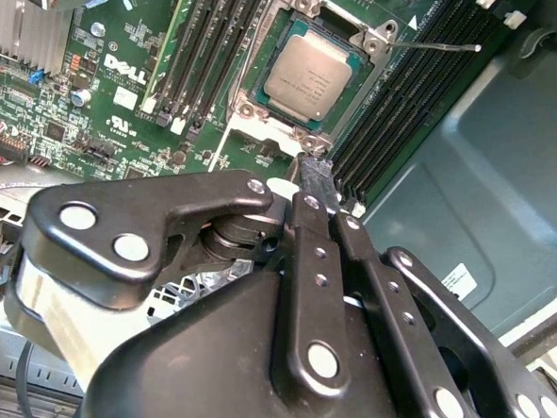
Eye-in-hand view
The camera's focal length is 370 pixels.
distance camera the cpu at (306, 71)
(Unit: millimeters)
219 millimeters

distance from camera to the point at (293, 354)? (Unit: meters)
0.062 meters

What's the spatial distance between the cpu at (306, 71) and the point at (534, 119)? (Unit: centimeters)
12.1 centimeters

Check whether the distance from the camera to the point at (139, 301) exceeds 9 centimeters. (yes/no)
no

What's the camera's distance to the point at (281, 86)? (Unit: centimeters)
22.4 centimeters

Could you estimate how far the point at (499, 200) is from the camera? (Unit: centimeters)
17.6 centimeters

